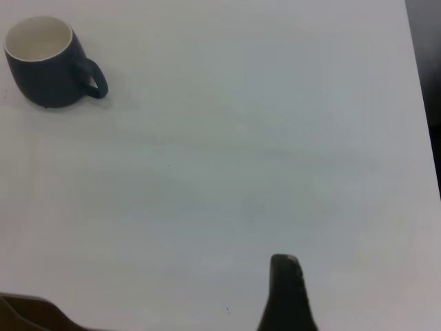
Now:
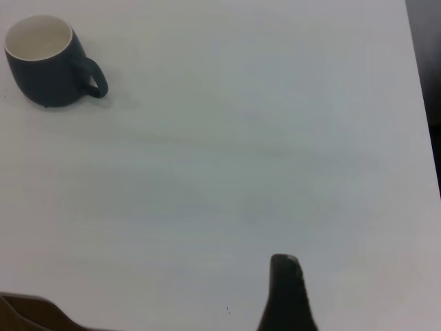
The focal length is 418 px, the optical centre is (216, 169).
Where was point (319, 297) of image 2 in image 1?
[318, 298]
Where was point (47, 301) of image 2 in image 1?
[48, 302]
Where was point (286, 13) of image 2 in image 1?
[286, 14]
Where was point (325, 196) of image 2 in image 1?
[325, 197]
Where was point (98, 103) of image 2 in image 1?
[98, 104]
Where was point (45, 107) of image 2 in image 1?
[45, 107]
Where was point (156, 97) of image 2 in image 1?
[155, 98]
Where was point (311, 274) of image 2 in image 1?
[311, 275]
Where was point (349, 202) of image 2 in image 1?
[348, 203]
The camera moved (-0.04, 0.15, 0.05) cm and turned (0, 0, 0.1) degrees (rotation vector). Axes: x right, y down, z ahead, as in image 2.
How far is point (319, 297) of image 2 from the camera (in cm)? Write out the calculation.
In image 1: (318, 298)
Lens distortion: small
Without the rotation = (318, 298) rotated by (0, 0, -0.1) degrees = (318, 298)
Disparity in x = 318 − 319 = -1 px, too small to triangulate
Depth by eye ≈ 45.7 cm
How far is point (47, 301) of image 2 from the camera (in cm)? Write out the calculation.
In image 1: (48, 302)
Lens distortion: small
Without the rotation = (48, 302) rotated by (0, 0, -0.1) degrees = (48, 302)
Disparity in x = 48 − 47 = 1 px, too small to triangulate
Depth by eye ≈ 44.4 cm
